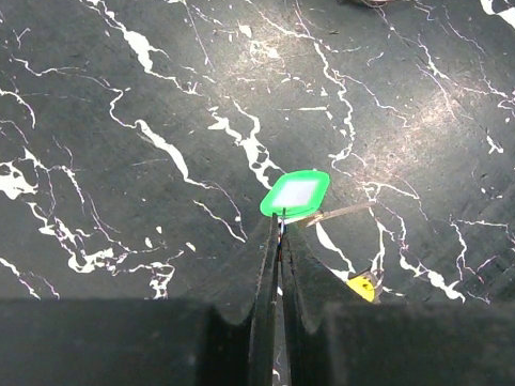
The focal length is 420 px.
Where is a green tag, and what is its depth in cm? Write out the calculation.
Position in the image: (297, 194)
Endpoints: (267, 194), (324, 194)
Size in the image = 324 - 267 = 57 px
Real size ≈ 2.1 cm
Distance = focal length × real size / size in the image = 420 × 2.1 / 57 = 15.5 cm
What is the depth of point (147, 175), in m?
0.277
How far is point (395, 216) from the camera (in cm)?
28.9
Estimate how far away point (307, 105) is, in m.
0.276
